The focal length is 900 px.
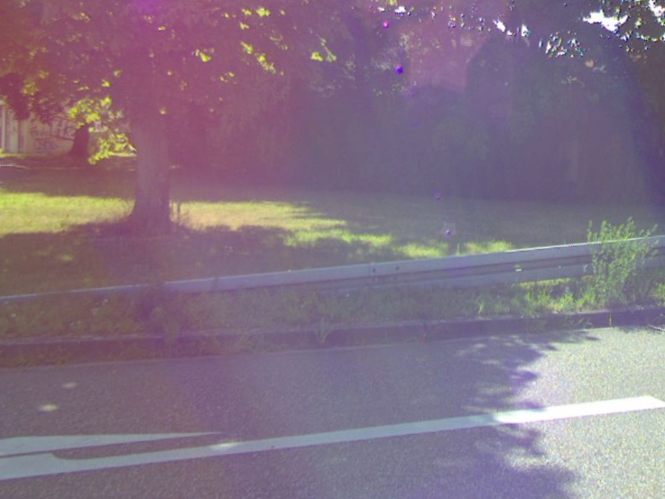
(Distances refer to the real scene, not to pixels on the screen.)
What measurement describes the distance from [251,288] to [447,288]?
5.74 feet

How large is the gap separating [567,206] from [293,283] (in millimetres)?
10807

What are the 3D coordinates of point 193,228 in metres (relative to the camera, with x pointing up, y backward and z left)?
(0.29, -12.12, 1.80)

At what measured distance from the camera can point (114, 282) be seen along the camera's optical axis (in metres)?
8.47

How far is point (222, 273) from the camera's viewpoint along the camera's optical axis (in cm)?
891

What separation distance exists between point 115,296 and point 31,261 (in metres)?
2.48

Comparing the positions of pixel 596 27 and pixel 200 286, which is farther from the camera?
pixel 596 27

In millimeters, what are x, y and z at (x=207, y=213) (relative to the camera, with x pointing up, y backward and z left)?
(611, -15238, 2031)

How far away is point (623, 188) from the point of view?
20.7 metres

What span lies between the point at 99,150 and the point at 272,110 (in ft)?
30.2

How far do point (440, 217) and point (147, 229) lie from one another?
511cm

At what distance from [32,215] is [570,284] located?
929 centimetres

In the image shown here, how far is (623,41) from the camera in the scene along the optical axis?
1731cm

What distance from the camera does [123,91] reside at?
10.8 metres

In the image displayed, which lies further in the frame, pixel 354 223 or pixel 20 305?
pixel 354 223

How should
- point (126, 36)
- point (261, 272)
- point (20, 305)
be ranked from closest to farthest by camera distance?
1. point (20, 305)
2. point (261, 272)
3. point (126, 36)

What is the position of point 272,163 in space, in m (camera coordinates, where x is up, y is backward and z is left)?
(2.53, -27.30, 1.79)

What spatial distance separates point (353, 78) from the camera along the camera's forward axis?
947 inches

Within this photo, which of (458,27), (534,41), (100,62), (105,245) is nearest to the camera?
(105,245)

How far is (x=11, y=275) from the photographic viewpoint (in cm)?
892

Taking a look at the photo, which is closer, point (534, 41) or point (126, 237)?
point (126, 237)

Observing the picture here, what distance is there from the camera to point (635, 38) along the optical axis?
16814 mm

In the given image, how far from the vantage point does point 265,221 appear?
13589mm
